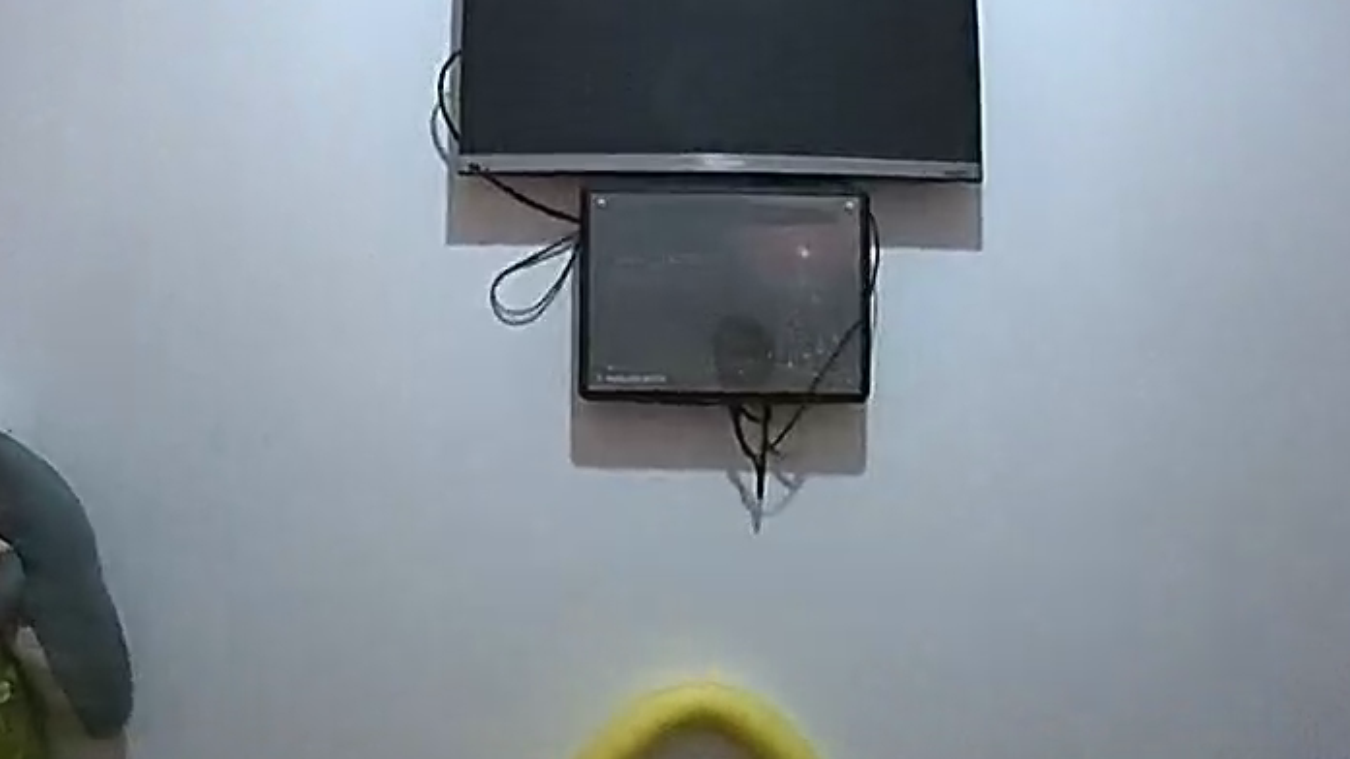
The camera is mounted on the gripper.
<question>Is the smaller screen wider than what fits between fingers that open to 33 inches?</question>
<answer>nope</answer>
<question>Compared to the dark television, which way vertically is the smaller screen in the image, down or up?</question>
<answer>down</answer>
